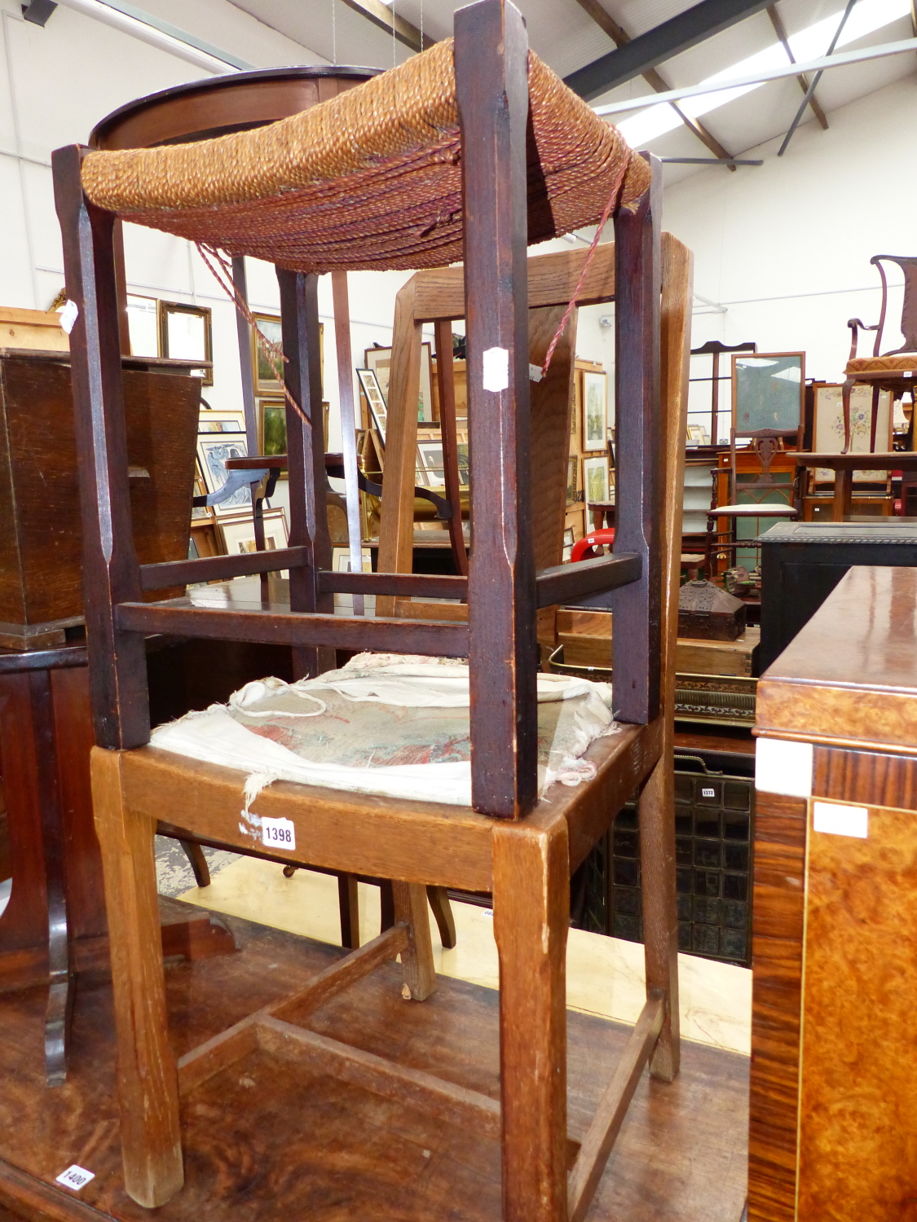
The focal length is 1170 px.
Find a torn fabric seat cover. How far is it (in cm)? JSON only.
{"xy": [381, 731], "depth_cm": 93.2}
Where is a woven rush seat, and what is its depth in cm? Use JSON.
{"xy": [366, 176], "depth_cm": 80.8}
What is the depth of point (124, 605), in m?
0.92
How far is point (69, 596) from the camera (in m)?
1.23
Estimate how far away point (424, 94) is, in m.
0.73
